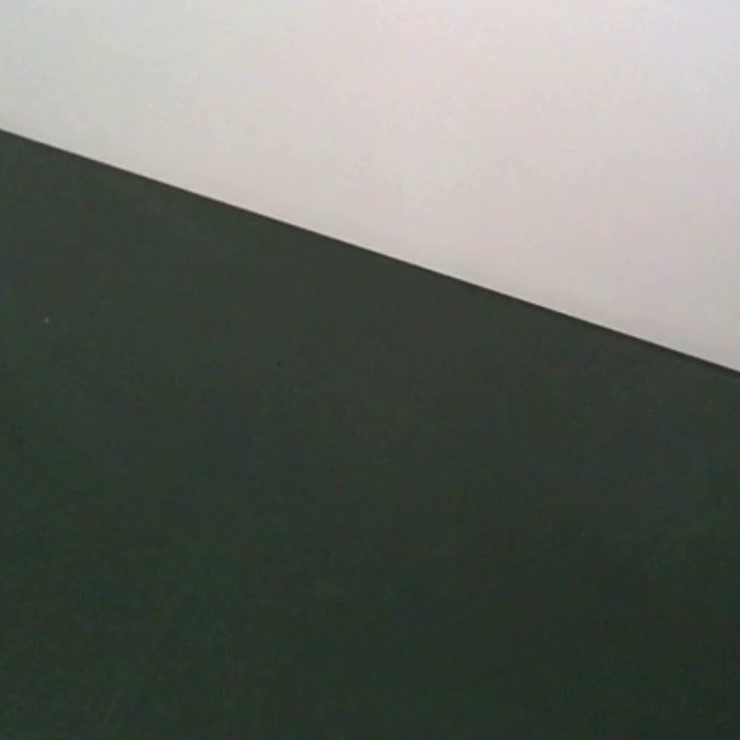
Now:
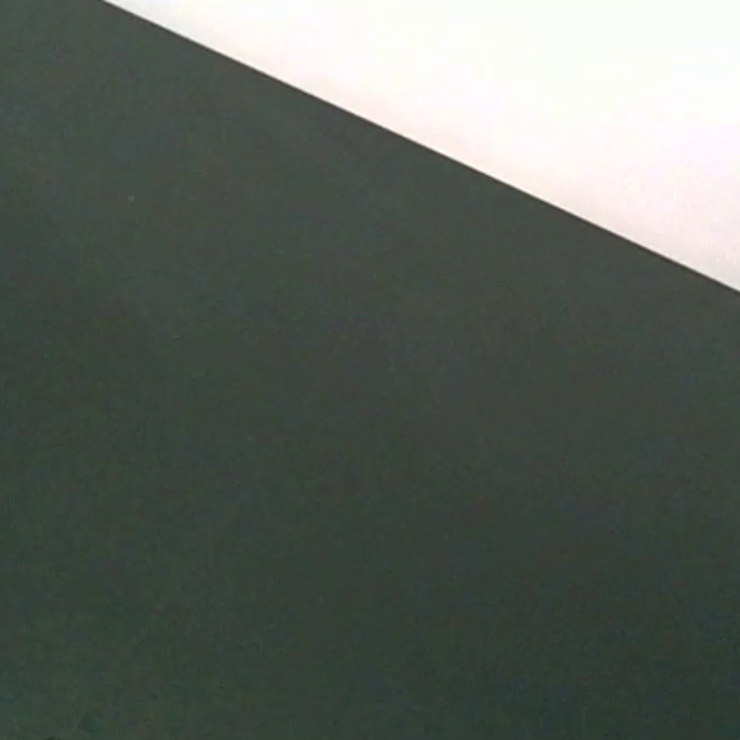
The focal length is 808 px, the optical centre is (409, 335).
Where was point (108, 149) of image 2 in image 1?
[22, 276]
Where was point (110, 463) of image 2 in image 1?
[51, 580]
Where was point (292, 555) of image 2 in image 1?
[235, 641]
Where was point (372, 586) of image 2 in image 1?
[313, 660]
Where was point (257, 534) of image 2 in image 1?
[199, 627]
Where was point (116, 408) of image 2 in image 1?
[52, 525]
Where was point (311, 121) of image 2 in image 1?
[214, 225]
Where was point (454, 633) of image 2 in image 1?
[394, 692]
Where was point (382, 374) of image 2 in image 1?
[303, 457]
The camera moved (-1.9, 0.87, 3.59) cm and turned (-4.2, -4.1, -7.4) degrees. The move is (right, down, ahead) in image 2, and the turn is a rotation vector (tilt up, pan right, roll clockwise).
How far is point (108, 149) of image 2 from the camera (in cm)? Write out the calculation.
Same point in image 1: (22, 276)
Lens distortion: small
Corrected for the turn = (22, 276) rotated by (4.2, 4.1, 7.4) degrees = (101, 174)
Disparity in y = 174 - 149 = 25 px
Pixels from centre = 174 - 335 = -161 px
Depth = (focal length * move down - pixels from centre * move ahead) / disparity = (808 * 0.87 - (-161) * 3.59) / 25 = (702.96 - (-577.99)) / 25 = 1280.95 / 25 = 51.2 cm
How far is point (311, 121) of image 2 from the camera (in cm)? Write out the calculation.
Same point in image 1: (214, 225)
Lens distortion: small
Corrected for the turn = (214, 225) rotated by (4.2, 4.1, 7.4) degrees = (291, 145)
Disparity in y = 145 - 121 = 24 px
Pixels from centre = 145 - 335 = -190 px
Depth = (focal length * move down - pixels from centre * move ahead) / disparity = (808 * 0.87 - (-190) * 3.59) / 24 = (702.96 - (-682.1)) / 24 = 1385.06 / 24 = 57.7 cm
